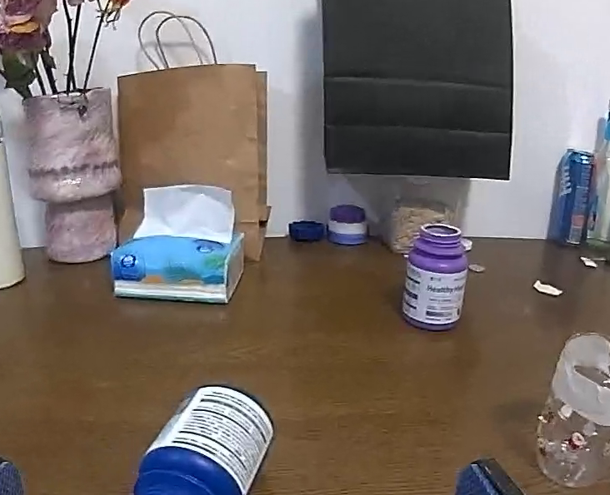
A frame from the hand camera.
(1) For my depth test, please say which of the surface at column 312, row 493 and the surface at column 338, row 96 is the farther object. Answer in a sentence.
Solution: I think the surface at column 338, row 96.
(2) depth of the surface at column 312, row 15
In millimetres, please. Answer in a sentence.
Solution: The surface at column 312, row 15 sits about 700 millimetres away.
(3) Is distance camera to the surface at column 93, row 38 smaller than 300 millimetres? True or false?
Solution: false
